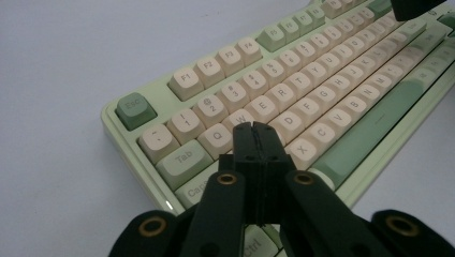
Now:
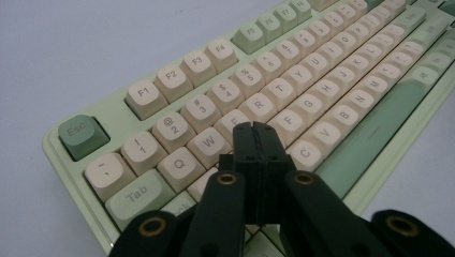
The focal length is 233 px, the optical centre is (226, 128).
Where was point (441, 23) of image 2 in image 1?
[439, 32]
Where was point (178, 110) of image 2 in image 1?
[215, 93]
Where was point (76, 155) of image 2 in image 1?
[131, 126]
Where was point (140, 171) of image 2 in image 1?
[184, 141]
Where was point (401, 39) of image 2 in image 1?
[404, 44]
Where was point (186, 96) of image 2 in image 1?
[220, 83]
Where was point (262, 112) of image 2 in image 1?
[284, 99]
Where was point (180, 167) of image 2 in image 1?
[218, 138]
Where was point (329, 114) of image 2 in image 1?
[340, 105]
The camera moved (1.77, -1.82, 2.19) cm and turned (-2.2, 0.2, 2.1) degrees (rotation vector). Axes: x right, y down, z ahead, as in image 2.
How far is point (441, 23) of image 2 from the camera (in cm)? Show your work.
In image 1: (439, 32)
Lens distortion: small
Without the rotation = (439, 32) rotated by (2.2, -0.2, -2.1) degrees = (437, 14)
Shift in y = 14 − 23 = -9 px, too small to triangulate
Depth by eye ≈ 19.8 cm
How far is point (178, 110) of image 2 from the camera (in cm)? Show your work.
In image 1: (215, 93)
Lens distortion: small
Without the rotation = (215, 93) rotated by (2.2, -0.2, -2.1) degrees = (213, 84)
Shift in x = 213 − 178 = 35 px
Pixels from centre = 213 − 226 = -13 px
Depth = (focal length × move right − pixels from centre × move ahead) ÷ shift = (233 × 1.77 − (-13) × 2.19) ÷ 35 = (412.41 − (-28.47)) ÷ 35 = 440.88 ÷ 35 = 12.6 cm
